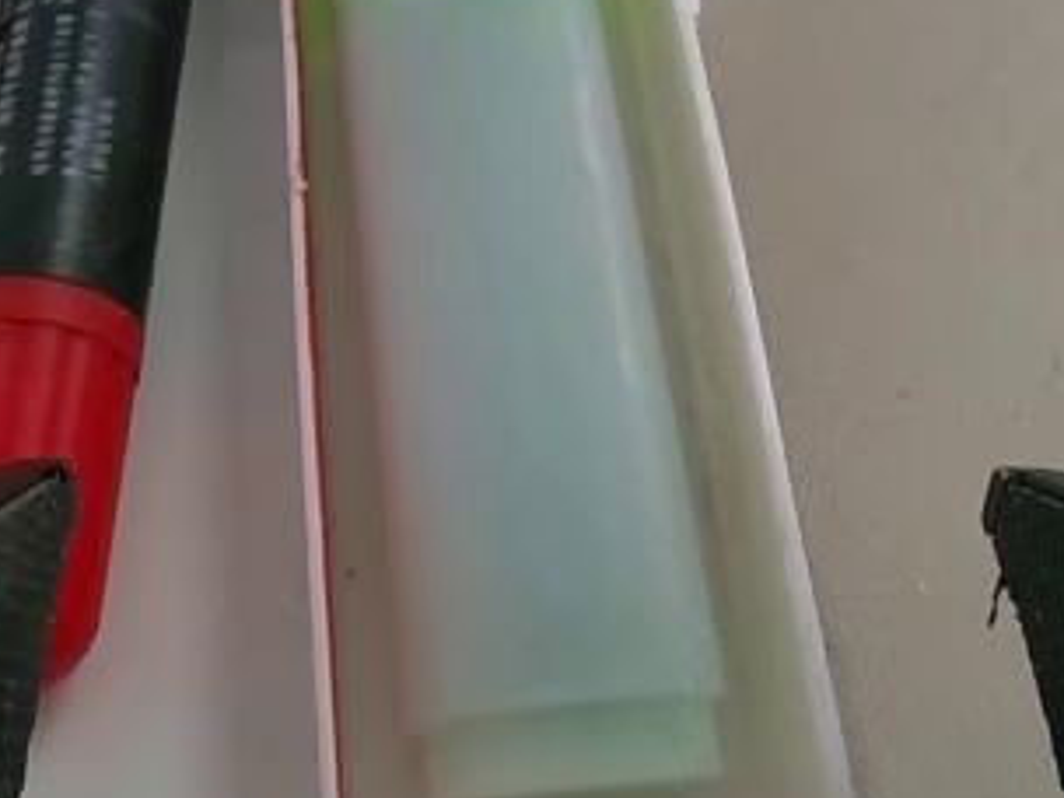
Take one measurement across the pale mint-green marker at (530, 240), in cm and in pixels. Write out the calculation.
True span ≈ 2.5 cm
Endpoints: (362, 260), (637, 229)
Span in the image = sqrt((637 - 362)^2 + (260 - 229)^2) = 277 px
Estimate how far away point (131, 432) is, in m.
0.128
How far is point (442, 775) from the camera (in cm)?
11.0
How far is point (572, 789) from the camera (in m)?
0.109
